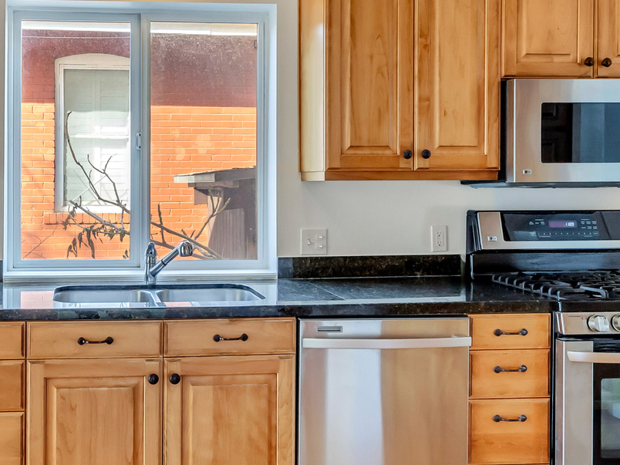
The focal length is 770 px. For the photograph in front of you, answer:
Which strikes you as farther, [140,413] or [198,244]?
[198,244]

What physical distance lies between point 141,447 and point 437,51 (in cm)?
177

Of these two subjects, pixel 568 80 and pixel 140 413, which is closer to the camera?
pixel 140 413

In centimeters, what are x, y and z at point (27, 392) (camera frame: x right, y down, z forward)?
(-91, 52, 237)

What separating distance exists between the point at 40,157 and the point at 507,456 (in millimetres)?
2030

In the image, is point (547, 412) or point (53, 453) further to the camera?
point (547, 412)

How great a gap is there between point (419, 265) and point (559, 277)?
0.54 m

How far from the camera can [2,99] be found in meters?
2.82

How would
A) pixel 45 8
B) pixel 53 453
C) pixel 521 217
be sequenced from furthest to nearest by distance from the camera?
pixel 521 217
pixel 45 8
pixel 53 453

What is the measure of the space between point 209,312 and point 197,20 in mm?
1262

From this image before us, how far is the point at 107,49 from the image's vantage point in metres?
3.00

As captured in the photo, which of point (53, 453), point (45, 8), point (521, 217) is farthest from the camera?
point (521, 217)

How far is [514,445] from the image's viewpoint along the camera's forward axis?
9.49 ft

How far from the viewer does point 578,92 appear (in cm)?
312

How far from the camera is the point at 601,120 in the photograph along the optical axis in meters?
3.16

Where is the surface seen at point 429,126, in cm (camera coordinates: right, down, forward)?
(42, -40, 300)

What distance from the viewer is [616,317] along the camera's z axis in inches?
114

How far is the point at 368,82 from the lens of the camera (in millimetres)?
2916

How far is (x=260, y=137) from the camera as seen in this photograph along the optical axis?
126 inches

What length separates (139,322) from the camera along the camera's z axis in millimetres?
2469

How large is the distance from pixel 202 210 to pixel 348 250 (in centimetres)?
63

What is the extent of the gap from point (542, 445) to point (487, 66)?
53.5 inches

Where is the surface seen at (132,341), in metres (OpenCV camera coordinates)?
(-0.59, 0.35, 2.46)
